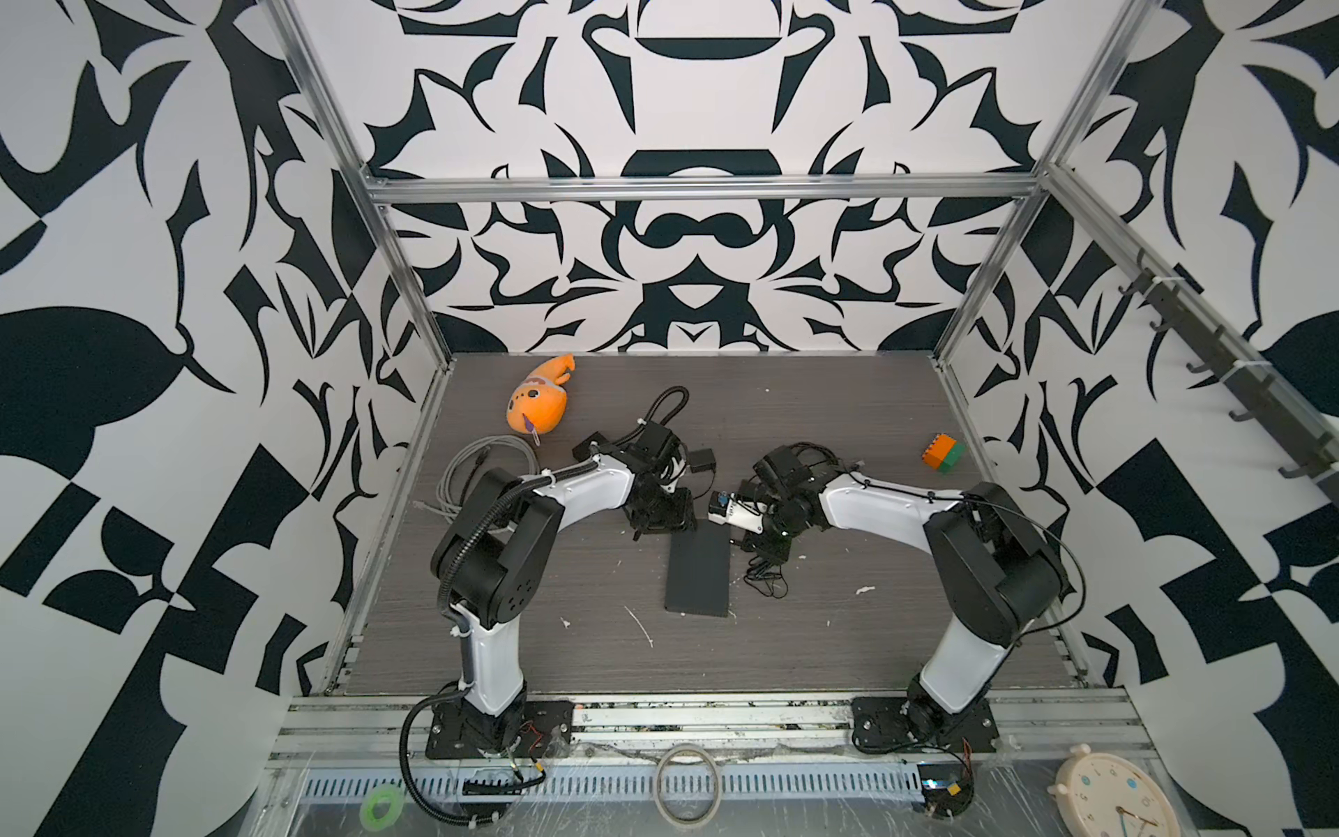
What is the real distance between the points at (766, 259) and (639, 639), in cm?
76.8
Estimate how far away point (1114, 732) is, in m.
0.76
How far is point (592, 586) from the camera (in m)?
0.89
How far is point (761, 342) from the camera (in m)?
1.28
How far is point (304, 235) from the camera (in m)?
0.83
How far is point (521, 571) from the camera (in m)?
0.51
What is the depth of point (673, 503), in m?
0.86
